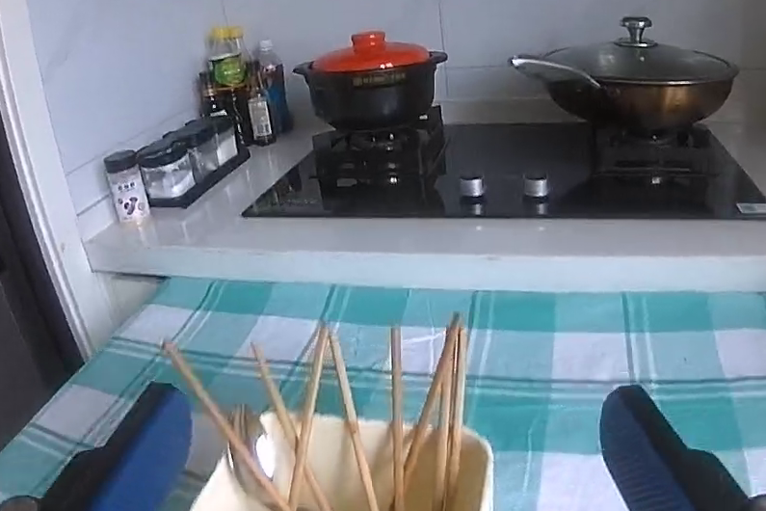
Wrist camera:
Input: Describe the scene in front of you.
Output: I see a kitchen counter with a built-in cooktop holding cookware, and bottles and jars of seasoning to the left. Nearer to me is a surface covered with a checked cloth, where a cream-colored container holds wooden chopsticks and metal utensils. Parts of my gripper show at the lower left and lower right.
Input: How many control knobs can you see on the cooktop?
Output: Two.
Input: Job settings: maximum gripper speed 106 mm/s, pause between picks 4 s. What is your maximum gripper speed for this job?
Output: My maximum gripper speed is 106 mm/s.
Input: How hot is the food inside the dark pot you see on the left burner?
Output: I can't tell from the photo.
Input: Can I get the width of the red-lidded pot at pixel 374,76? (Unit: centimeters) Round it.
Output: 20
